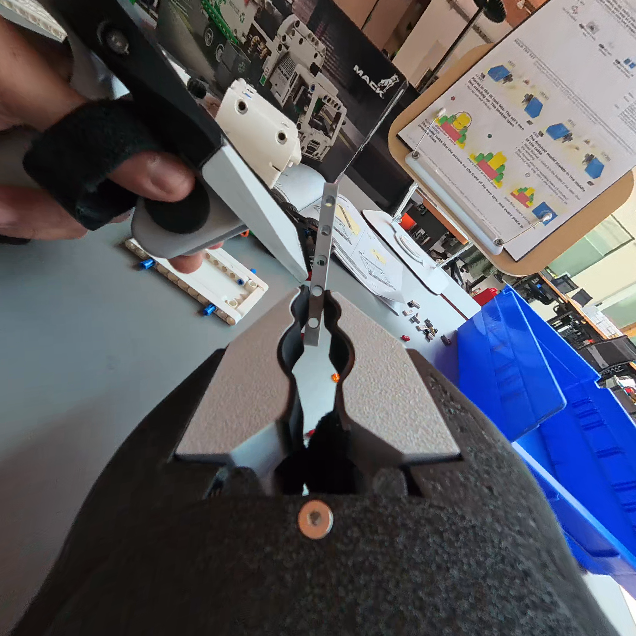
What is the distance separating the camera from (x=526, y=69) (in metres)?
0.456

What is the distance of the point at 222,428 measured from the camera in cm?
6.9

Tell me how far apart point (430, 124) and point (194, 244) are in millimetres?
505

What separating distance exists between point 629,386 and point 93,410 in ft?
10.540

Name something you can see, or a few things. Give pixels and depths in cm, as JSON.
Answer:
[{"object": "partly built truck", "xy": [260, 132], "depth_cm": 21.1}, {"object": "clipboard stand", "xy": [531, 113], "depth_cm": 45.2}, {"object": "instruction booklet", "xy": [366, 249], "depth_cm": 44.4}]

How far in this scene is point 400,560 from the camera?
0.144ft

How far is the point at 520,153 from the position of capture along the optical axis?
453 mm

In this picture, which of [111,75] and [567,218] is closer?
[111,75]

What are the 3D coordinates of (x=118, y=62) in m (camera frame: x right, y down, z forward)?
(-0.061, -0.078, 0.089)

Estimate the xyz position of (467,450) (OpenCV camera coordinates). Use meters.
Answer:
(0.034, 0.030, 0.064)

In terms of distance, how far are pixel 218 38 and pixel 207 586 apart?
2.014ft

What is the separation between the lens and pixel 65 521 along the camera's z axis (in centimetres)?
10.2

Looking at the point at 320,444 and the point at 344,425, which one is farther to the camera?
the point at 320,444

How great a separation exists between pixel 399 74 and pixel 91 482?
0.532 m

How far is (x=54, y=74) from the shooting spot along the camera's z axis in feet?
0.321

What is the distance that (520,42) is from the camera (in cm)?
45.9

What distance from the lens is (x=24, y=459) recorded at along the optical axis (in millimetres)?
106

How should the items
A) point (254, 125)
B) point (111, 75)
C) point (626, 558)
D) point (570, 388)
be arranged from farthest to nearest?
point (570, 388)
point (626, 558)
point (254, 125)
point (111, 75)
